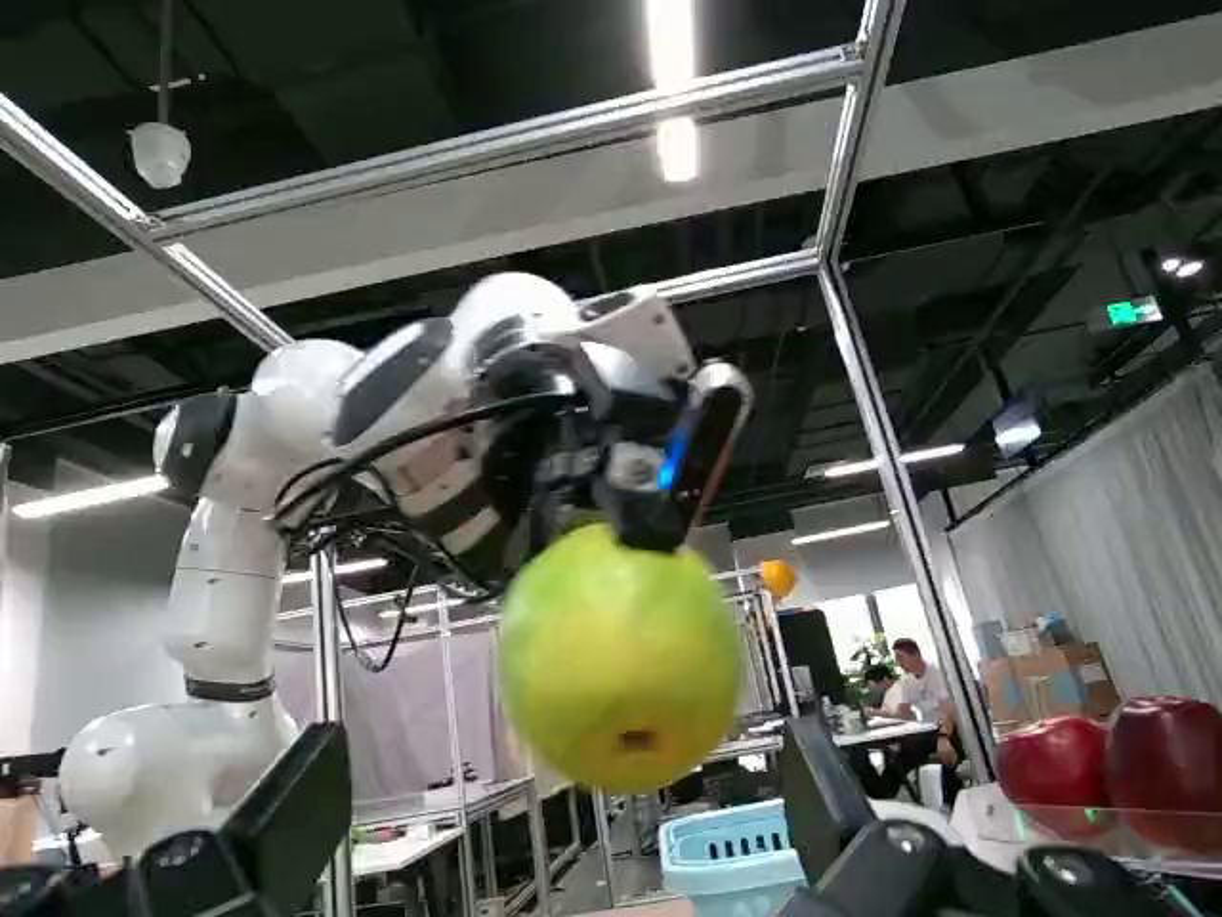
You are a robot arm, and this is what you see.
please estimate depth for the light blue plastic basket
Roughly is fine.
The depth of the light blue plastic basket is 599 mm.
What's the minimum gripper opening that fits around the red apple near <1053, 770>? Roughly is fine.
Width-wise, the red apple near <1053, 770> comes in at 68 mm.
